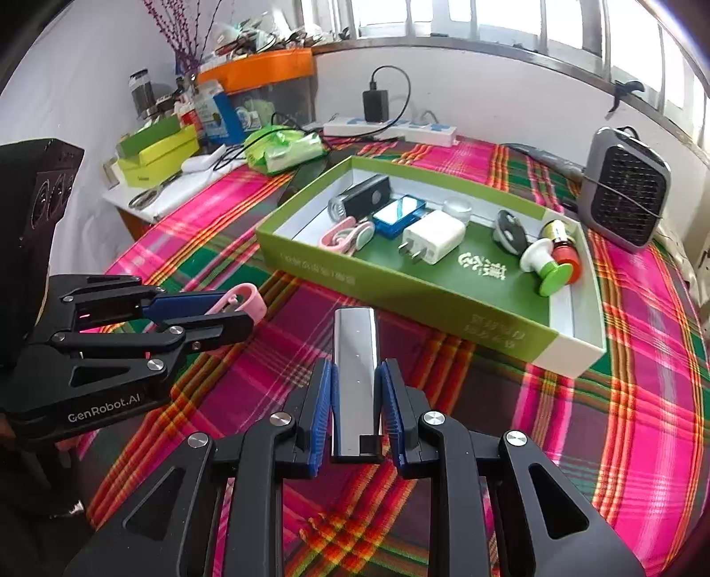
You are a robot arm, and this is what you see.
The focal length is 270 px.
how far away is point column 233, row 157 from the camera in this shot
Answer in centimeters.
About 44.2 cm
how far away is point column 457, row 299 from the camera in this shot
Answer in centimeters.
About 13.4 cm
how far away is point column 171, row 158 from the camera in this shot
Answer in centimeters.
About 43.9 cm
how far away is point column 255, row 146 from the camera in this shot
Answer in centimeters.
About 35.8 cm
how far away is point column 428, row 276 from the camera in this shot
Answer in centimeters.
About 18.9 cm
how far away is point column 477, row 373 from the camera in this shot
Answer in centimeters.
About 14.3 cm
